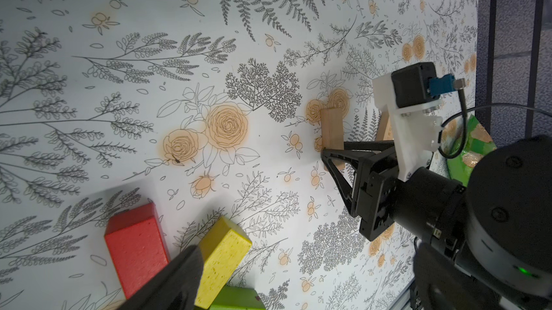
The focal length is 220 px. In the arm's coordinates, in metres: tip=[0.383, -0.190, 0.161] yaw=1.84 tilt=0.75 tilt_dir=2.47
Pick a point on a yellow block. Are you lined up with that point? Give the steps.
Yellow block: at (225, 246)
Going straight down, the gripper lands at: (216, 181)
Error right in the picture ≈ -0.002 m
Error up in the picture ≈ -0.047 m
Picture right, in the arm's axes = (cos(yaw), sin(yaw)) = (cos(1.84), sin(1.84)) = (-0.266, 0.964)
Picture up, in the arm's axes = (-sin(yaw), cos(yaw)) = (-0.964, -0.266)
Move = error right × picture right + error up × picture up = -0.002 × (-0.266, 0.964) + (-0.047) × (-0.964, -0.266) = (0.046, 0.011) m
New position = tip + move = (0.383, -0.190) + (0.046, 0.011) = (0.429, -0.179) m
Distance to move = √(0.046² + 0.011²) = 0.047 m
Lined up (within 0.02 m)? 0.047 ≥ 0.02, so no
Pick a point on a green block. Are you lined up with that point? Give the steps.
Green block: at (237, 307)
Going straight down, the gripper lands at: (216, 181)
Error right in the picture ≈ 0.010 m
Error up in the picture ≈ -0.109 m
Picture right, in the arm's axes = (cos(yaw), sin(yaw)) = (cos(1.84), sin(1.84)) = (-0.266, 0.964)
Picture up, in the arm's axes = (-sin(yaw), cos(yaw)) = (-0.964, -0.266)
Move = error right × picture right + error up × picture up = 0.010 × (-0.266, 0.964) + (-0.109) × (-0.964, -0.266) = (0.102, 0.039) m
New position = tip + move = (0.383, -0.190) + (0.102, 0.039) = (0.485, -0.151) m
Distance to move = √(0.102² + 0.039²) = 0.109 m
Lined up (within 0.02 m)? 0.109 ≥ 0.02, so no
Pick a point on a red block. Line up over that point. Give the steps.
Red block: at (134, 240)
Going straight down, the gripper lands at: (216, 181)
Error right in the picture ≈ -0.062 m
Error up in the picture ≈ -0.023 m
Picture right, in the arm's axes = (cos(yaw), sin(yaw)) = (cos(1.84), sin(1.84)) = (-0.266, 0.964)
Picture up, in the arm's axes = (-sin(yaw), cos(yaw)) = (-0.964, -0.266)
Move = error right × picture right + error up × picture up = -0.062 × (-0.266, 0.964) + (-0.023) × (-0.964, -0.266) = (0.039, -0.054) m
New position = tip + move = (0.383, -0.190) + (0.039, -0.054) = (0.422, -0.244) m
Distance to move = √(0.039² + (-0.054)²) = 0.067 m
Lined up before moving (within 0.02 m)? 0.067 ≥ 0.02, so no
